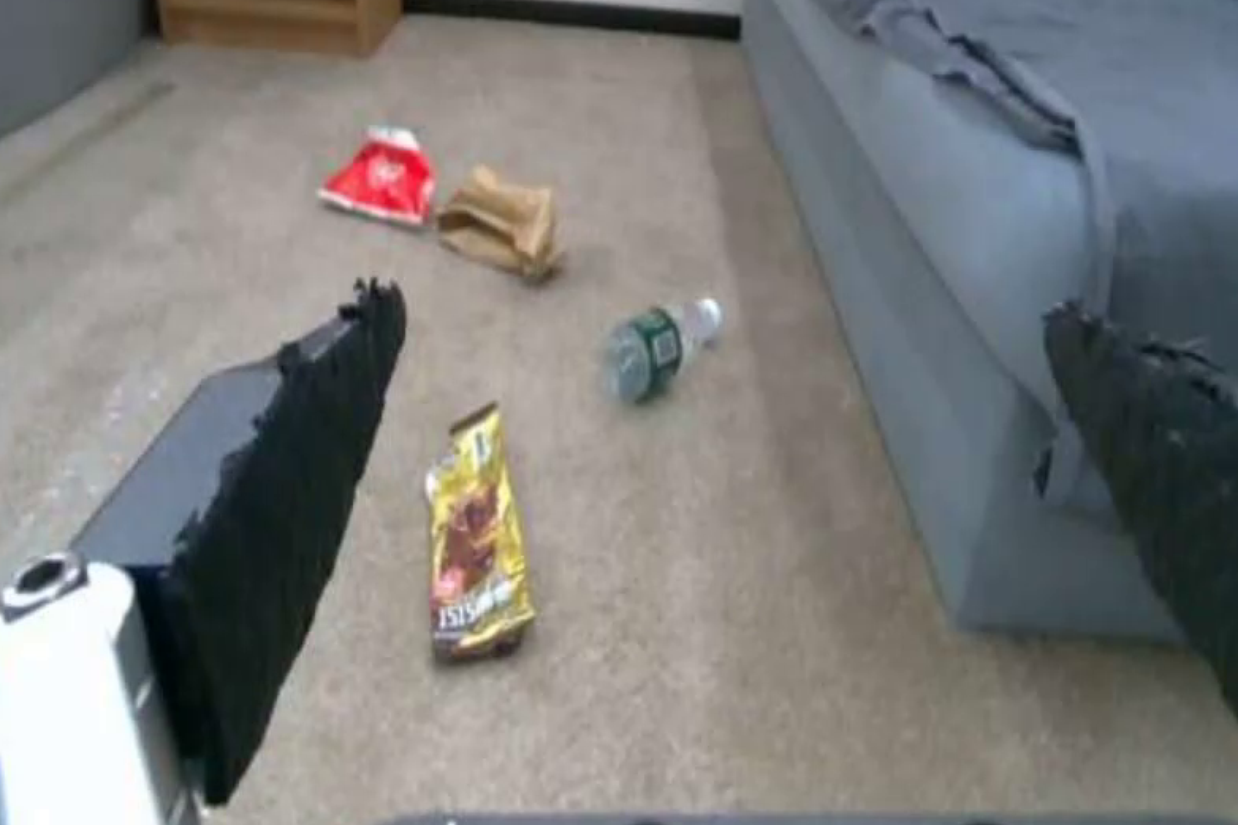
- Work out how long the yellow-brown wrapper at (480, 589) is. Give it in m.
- around 0.198 metres
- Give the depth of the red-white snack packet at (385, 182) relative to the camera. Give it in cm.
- The red-white snack packet at (385, 182) sits about 105.0 centimetres away.
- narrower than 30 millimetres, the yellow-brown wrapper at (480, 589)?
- Nope
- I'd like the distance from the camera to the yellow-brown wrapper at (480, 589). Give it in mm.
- 597 millimetres from the camera.
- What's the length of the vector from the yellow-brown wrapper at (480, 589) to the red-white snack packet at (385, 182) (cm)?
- I'd say 59.0 centimetres.
